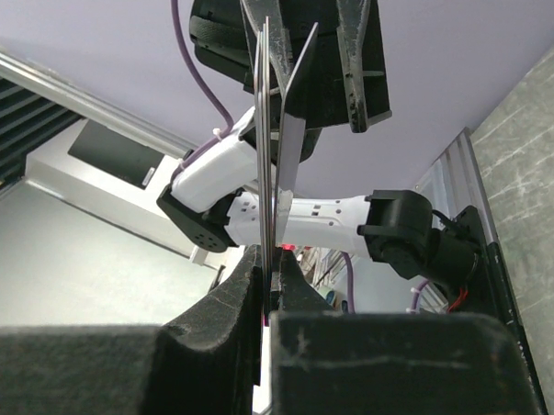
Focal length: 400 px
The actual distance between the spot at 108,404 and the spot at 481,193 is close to 60cm.
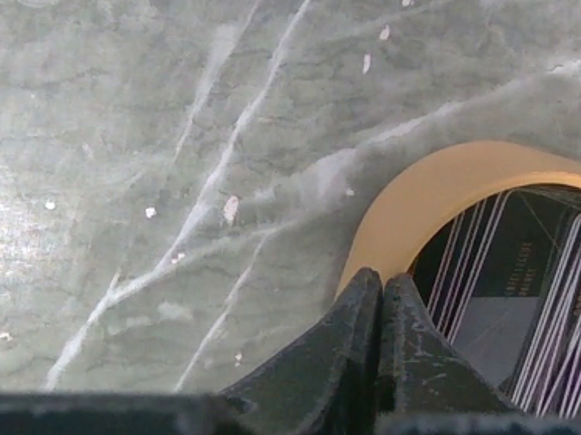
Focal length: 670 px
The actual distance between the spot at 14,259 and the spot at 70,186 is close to 2cm.
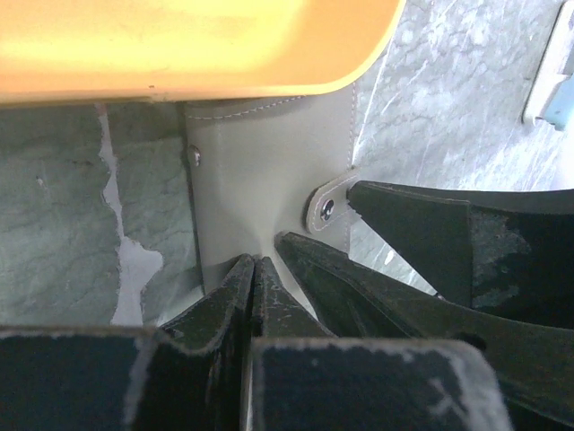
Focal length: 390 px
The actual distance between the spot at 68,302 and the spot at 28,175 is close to 4cm.
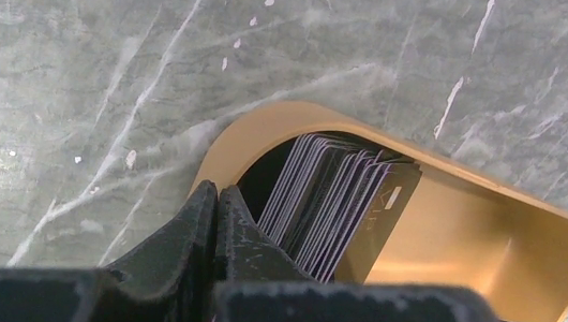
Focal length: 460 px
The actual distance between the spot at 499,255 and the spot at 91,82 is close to 23cm.
